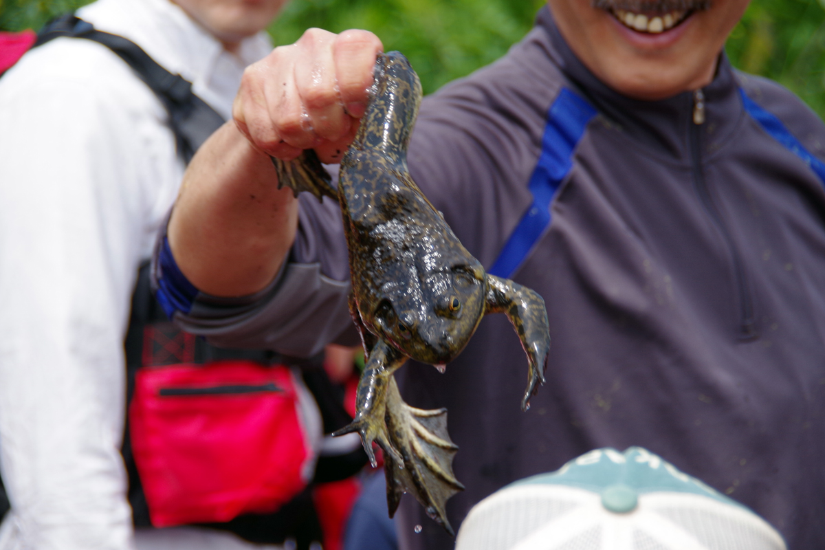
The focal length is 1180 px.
Operator: How wide must the gripper open to fit around the red pouch, in m? Leave out the unit.
Robot: 0.22
Operator: So how far away from us is the red pouch in this picture, in m? Leave out the unit.
Robot: 1.44
